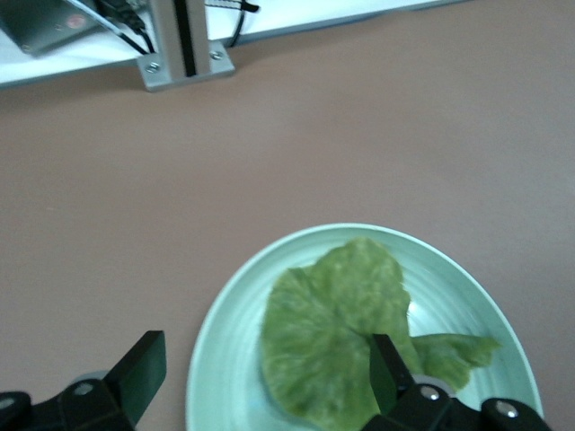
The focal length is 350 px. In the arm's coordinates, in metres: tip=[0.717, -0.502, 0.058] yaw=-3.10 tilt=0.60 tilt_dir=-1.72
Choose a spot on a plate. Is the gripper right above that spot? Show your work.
Plate: at (228, 399)
Spot straight below the gripper: (263, 363)
Gap right in the image ≈ -0.020 m
Gap up in the image ≈ -0.019 m
Image right, in the arm's axes = (cos(yaw), sin(yaw)) = (cos(-3.10), sin(-3.10)) = (-0.999, -0.042)
Image up, in the arm's axes = (-sin(yaw), cos(yaw)) = (0.042, -0.999)
Move = gap right × image right + gap up × image up = -0.020 × (-0.999, -0.042) + (-0.019) × (0.042, -0.999) = (0.019, 0.020) m
Goal = tip + move = (0.717, -0.502) + (0.019, 0.020) = (0.736, -0.482) m
Distance to move = √(0.019² + 0.020²) = 0.028 m
Lined up (within 0.02 m)? 0.028 ≥ 0.02, so no
